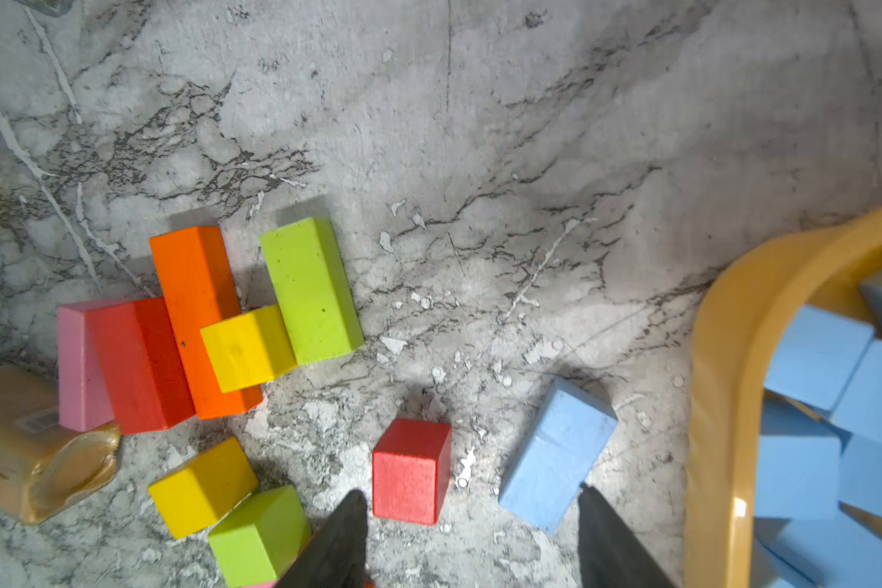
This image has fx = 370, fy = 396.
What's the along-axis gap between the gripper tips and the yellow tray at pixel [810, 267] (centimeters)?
Close to 2.3 cm.

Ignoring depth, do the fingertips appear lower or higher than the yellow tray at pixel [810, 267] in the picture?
The fingertips are lower in the picture.

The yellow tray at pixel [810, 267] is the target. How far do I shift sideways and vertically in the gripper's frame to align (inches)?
The alignment correction needed for the yellow tray at pixel [810, 267] in the tool frame is 3.2 in to the right and 2.1 in up.

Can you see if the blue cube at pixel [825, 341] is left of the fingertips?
No.

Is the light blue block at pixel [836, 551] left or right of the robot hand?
Right, judging by the image.

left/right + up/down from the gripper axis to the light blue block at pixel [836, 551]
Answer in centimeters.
Go 14.0 cm to the right and 5.7 cm down.

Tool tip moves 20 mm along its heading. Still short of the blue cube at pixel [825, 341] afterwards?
Yes.

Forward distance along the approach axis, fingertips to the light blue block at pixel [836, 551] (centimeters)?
2.7 cm more.

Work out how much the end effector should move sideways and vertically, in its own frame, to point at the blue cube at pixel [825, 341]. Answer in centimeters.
To line the gripper up with the blue cube at pixel [825, 341] in its own frame, it should move 11.4 cm to the right and 2.3 cm up.

